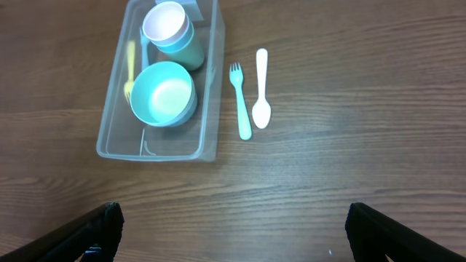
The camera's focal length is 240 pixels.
When packing items in order from the camera's right side to its left side, would the gripper be packed after the pink cup? Answer: No
Were the pink cup dragged directly toward the gripper, would it drift left or right in this view? Answer: Right
